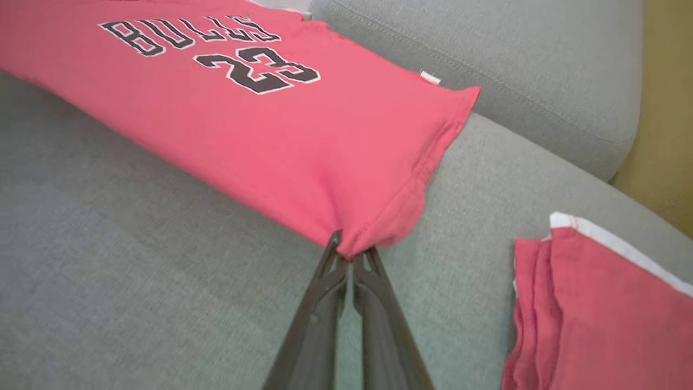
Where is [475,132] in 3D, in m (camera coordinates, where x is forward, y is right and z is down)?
(0.267, 0.129, -0.085)

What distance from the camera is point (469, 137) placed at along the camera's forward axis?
26.0 cm

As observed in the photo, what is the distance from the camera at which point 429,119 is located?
23.3cm

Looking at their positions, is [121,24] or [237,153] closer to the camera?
[237,153]

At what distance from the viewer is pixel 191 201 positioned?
0.185 metres

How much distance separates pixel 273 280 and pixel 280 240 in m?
0.027

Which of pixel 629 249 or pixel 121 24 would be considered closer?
pixel 629 249

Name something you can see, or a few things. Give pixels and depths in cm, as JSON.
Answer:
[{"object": "folded red cloth", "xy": [595, 314], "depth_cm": 15.5}]

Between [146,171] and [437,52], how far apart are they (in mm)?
382

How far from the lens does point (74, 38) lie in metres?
0.194

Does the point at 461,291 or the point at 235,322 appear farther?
the point at 461,291

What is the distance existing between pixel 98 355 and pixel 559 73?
555 mm

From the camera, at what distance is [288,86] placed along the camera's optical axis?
211 mm

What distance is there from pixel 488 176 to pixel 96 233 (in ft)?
0.995

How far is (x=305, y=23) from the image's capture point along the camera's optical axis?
305 mm

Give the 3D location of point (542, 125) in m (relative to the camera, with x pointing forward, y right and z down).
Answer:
(0.359, 0.269, -0.126)

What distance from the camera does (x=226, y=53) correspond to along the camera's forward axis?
227 mm

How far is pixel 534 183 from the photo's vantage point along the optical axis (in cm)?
24.7
